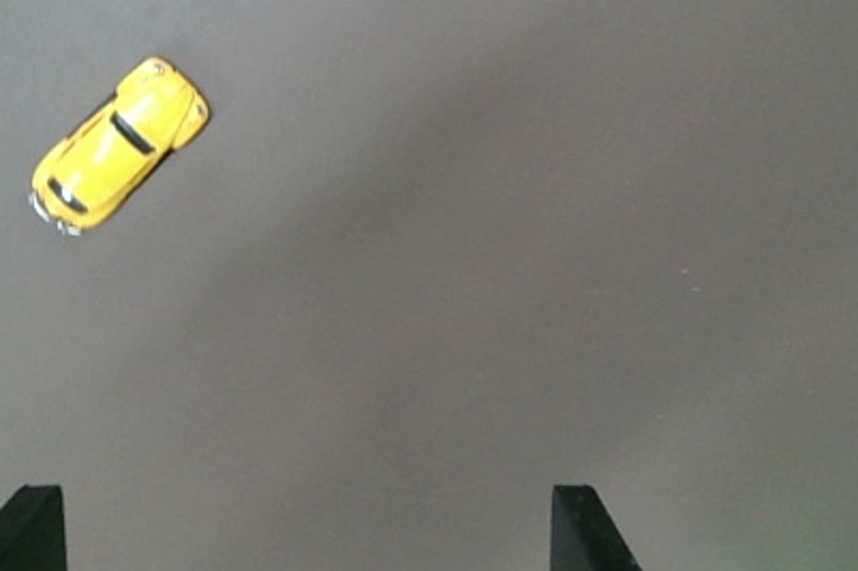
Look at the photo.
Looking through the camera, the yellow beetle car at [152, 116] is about 441 millimeters away.
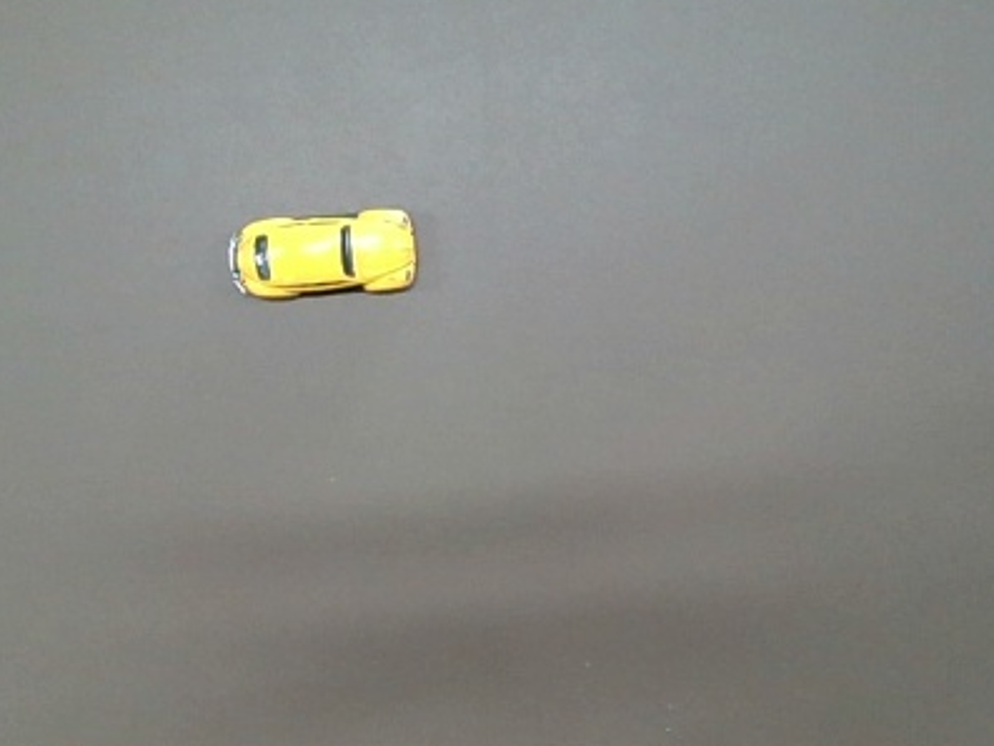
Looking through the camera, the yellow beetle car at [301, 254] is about 556 millimeters away.
